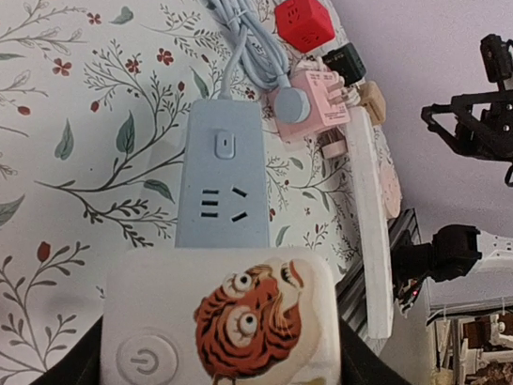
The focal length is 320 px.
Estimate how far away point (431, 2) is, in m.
0.553
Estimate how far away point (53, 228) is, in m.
0.165
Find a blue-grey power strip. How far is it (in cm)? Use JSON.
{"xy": [224, 205], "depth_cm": 15.2}
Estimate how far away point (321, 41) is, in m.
0.418
